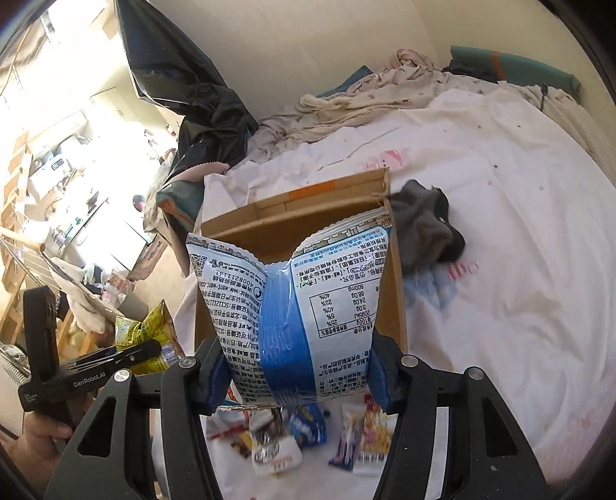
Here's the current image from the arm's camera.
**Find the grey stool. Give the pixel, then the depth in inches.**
I don't see the grey stool anywhere in the frame.

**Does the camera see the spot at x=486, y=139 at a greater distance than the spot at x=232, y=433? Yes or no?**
yes

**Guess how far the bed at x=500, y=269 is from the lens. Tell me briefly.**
The depth is 9.7 inches.

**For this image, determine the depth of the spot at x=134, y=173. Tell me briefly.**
96.2 inches.

